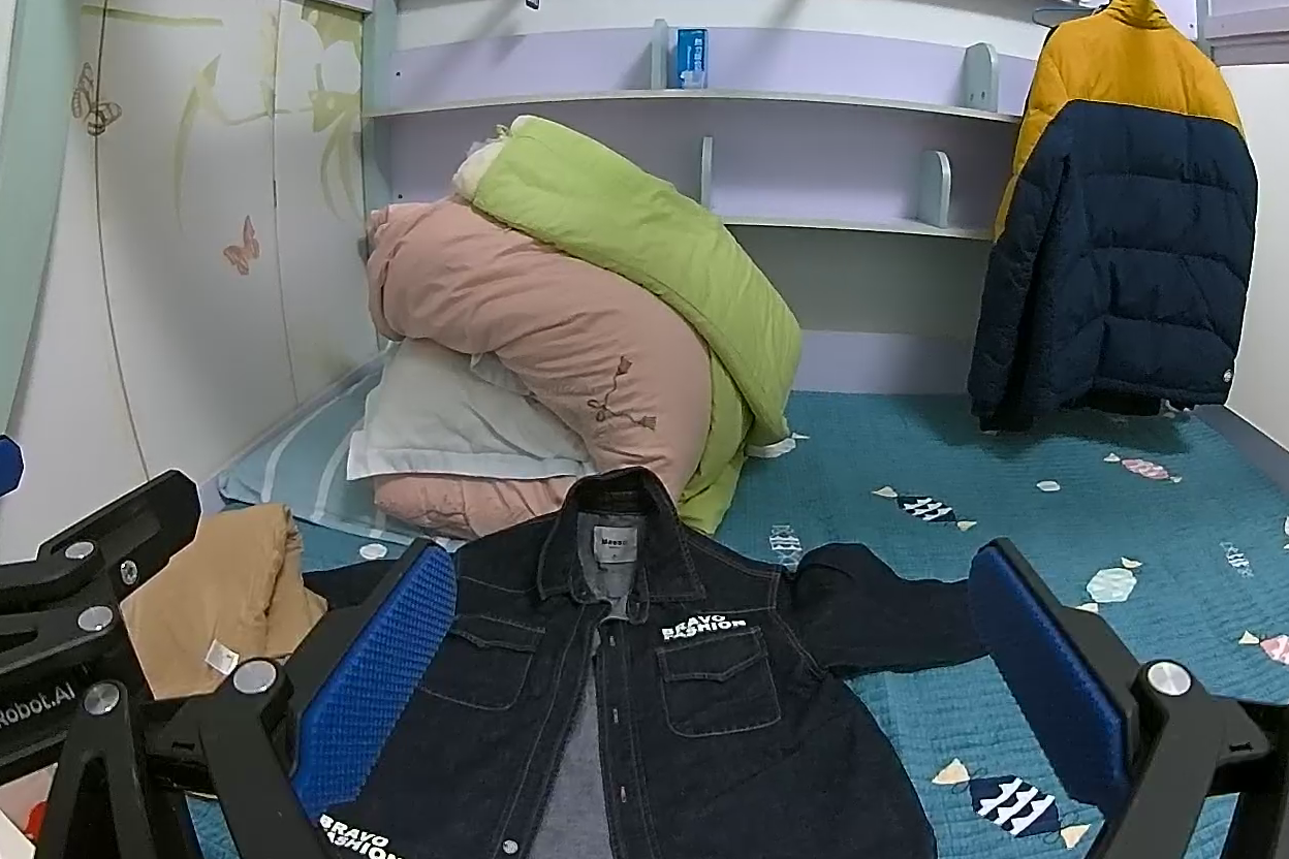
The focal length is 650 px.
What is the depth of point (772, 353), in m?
0.929
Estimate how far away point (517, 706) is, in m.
0.563
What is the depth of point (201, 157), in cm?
70.0
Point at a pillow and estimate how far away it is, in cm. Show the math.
Position in the image: (430, 414)
Endpoints: (469, 360), (469, 476)
Span in the image = 476 - 360 = 116 px
True span: about 15.4 cm
Distance = focal length * true span / span in the image = 650 * 15.4 / 116 = 86.3 cm
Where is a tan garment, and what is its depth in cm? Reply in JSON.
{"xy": [229, 596], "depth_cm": 47.2}
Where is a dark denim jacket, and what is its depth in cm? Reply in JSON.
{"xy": [762, 815], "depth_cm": 45.6}
